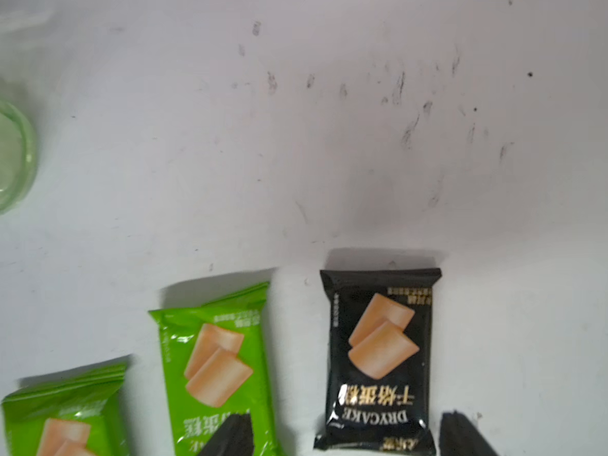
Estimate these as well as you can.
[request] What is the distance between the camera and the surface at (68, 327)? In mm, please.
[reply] 173 millimeters
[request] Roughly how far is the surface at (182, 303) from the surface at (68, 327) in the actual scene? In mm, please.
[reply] 54 millimeters
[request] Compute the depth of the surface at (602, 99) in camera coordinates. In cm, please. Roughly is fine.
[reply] 15 centimeters
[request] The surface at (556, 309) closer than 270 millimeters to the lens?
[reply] yes
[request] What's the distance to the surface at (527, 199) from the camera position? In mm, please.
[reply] 151 millimeters
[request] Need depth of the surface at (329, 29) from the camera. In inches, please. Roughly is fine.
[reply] 6 inches
